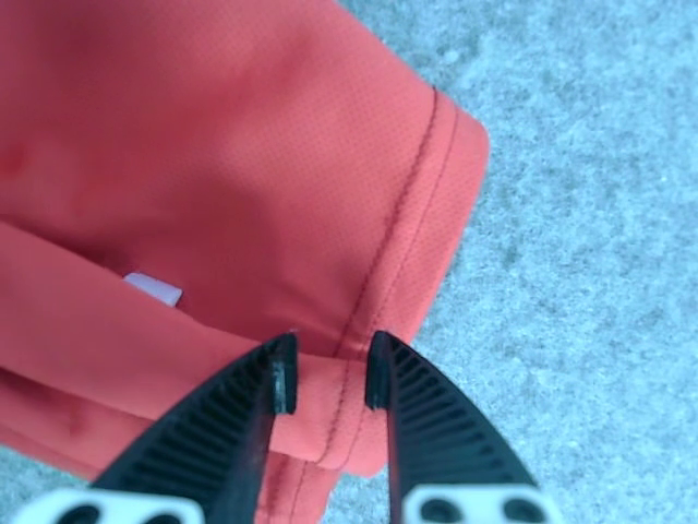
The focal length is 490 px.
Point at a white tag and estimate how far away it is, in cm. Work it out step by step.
Pixel: (154, 289)
Edge pixels: (128, 274), (179, 300)
Apparent size = √((179 - 128)² + (300 - 274)²) = 57 px
True size ≈ 1.7 cm
Distance from the camera = focal length · true size / apparent size = 490 · 1.7 / 57 = 14.6 cm
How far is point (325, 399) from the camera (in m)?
0.134
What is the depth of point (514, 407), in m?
0.159
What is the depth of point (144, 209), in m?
0.137
